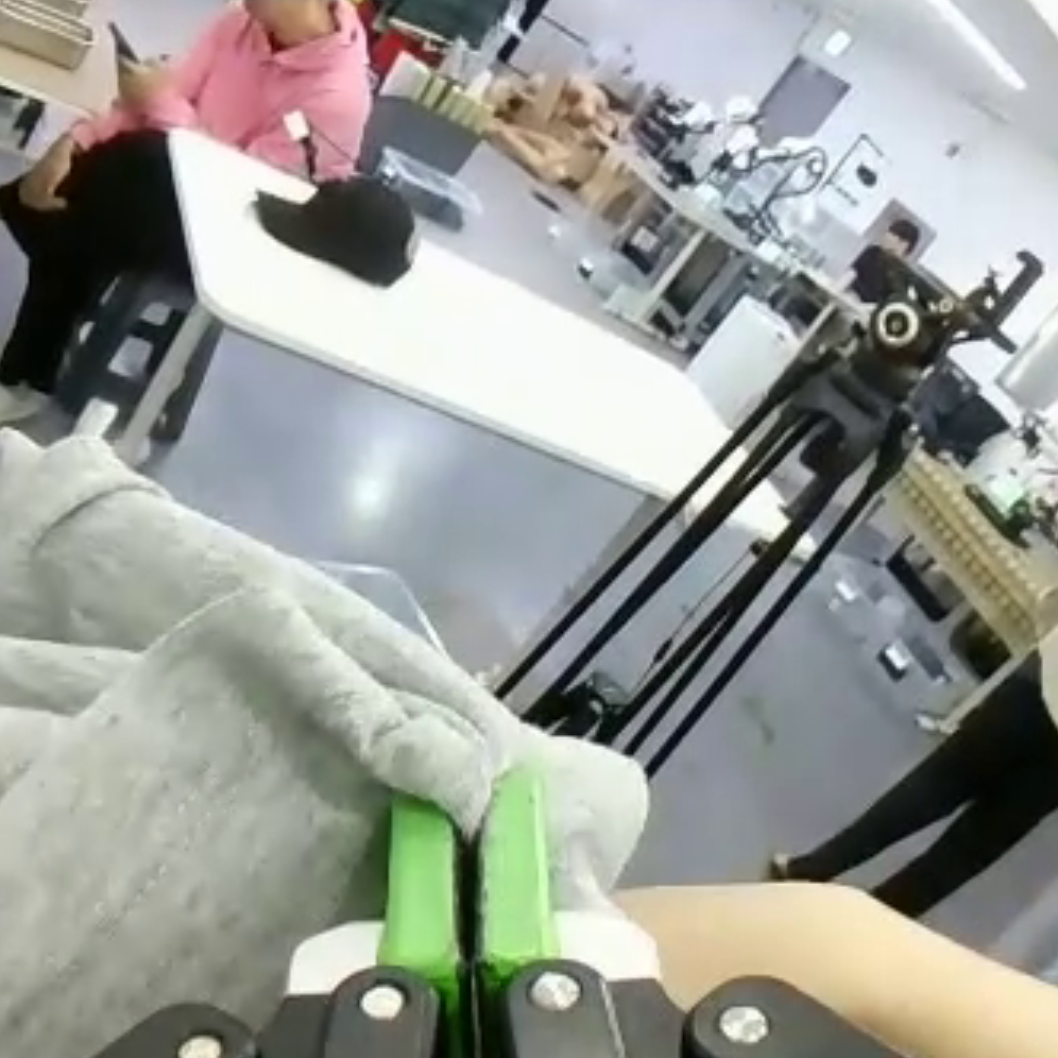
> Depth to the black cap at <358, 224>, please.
157.4 centimeters
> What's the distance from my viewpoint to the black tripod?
102.6 centimeters
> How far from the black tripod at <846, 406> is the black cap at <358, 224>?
83.1 centimeters
